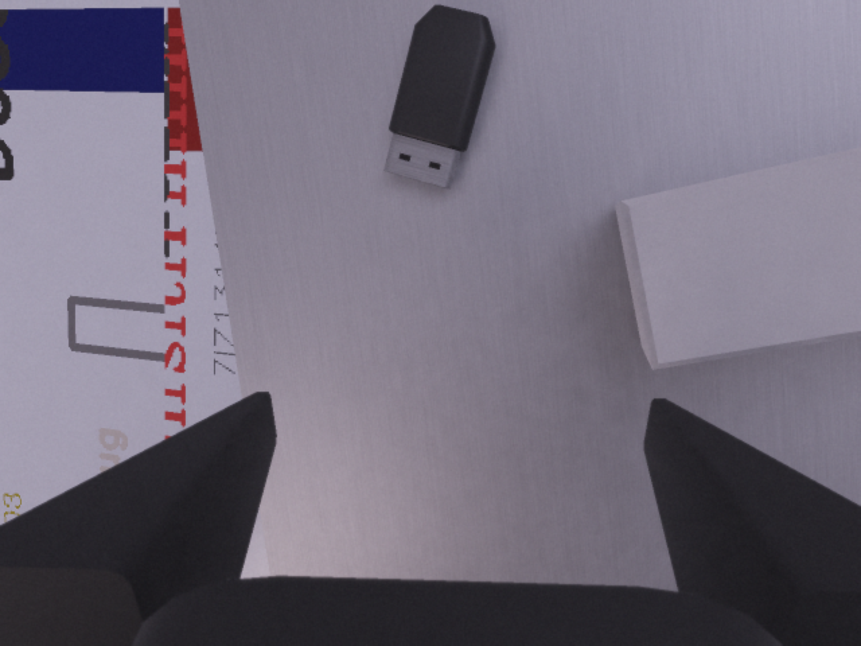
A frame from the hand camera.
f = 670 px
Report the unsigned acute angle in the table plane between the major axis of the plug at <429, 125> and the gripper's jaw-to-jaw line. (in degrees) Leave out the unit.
75
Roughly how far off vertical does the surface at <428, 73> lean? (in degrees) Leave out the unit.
90
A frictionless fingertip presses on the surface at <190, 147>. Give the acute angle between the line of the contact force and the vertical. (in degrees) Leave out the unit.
0
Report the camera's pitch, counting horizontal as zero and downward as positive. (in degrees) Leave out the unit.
75
